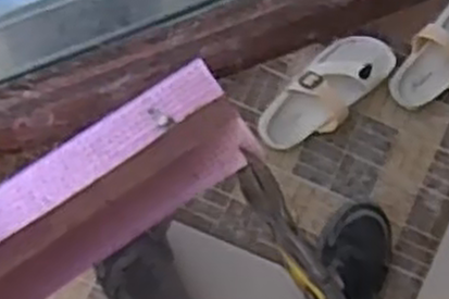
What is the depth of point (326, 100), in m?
1.255
